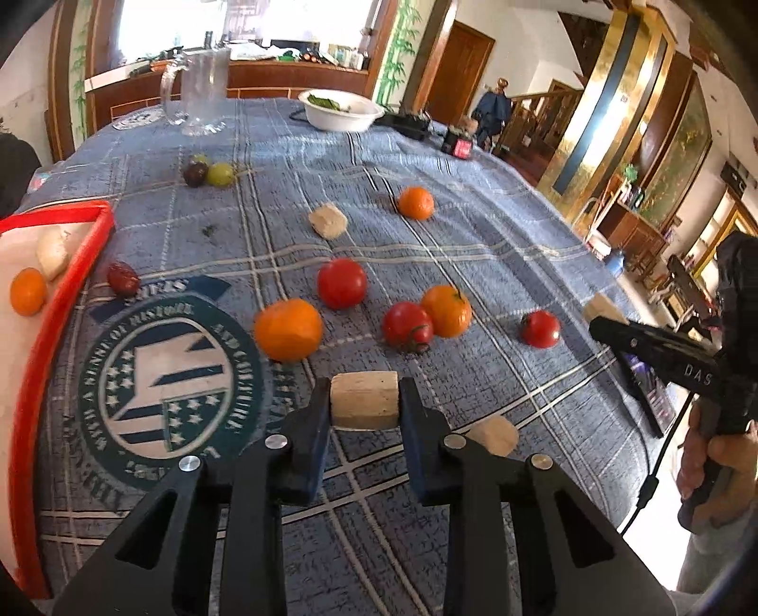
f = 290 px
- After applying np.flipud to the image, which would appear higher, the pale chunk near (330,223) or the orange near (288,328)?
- the orange
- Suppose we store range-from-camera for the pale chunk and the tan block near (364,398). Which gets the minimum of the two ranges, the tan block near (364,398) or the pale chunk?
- the tan block
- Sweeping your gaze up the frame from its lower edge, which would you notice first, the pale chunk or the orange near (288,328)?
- the orange
